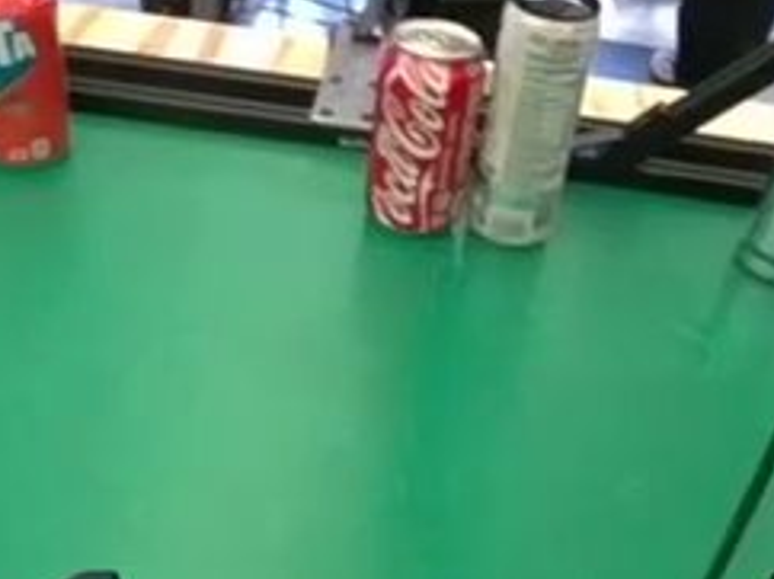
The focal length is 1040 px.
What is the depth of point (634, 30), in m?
3.084
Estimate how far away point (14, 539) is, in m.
0.471
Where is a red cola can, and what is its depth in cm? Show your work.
Location: (430, 62)
Opposite edges: (419, 230), (435, 19)
Size in the image = sqrt((435 - 419)^2 + (230 - 19)^2) = 212 px
Actual size ≈ 12.6 cm
Distance = focal length * actual size / size in the image = 1040 * 12.6 / 212 = 61.8 cm
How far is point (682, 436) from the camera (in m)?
0.565
